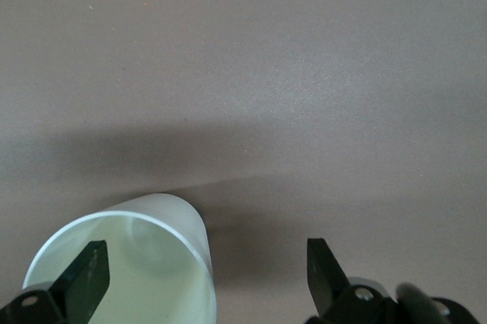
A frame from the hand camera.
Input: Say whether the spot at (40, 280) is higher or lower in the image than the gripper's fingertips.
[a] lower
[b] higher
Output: [a] lower
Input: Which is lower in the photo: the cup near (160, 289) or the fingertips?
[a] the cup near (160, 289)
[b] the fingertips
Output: [a] the cup near (160, 289)
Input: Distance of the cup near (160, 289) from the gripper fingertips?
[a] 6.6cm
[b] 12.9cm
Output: [a] 6.6cm
